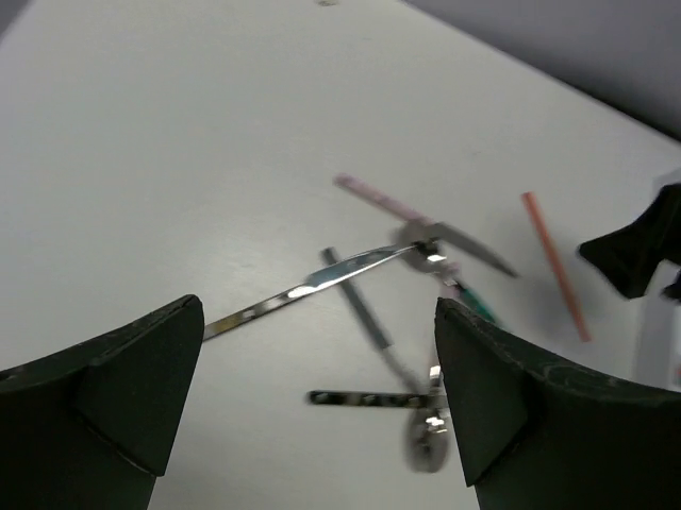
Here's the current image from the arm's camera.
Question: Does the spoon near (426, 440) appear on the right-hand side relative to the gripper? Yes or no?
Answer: yes

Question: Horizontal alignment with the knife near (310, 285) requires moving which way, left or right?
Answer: left

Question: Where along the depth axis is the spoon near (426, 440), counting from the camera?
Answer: 40.1 centimetres

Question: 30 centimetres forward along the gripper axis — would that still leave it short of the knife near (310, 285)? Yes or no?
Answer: no

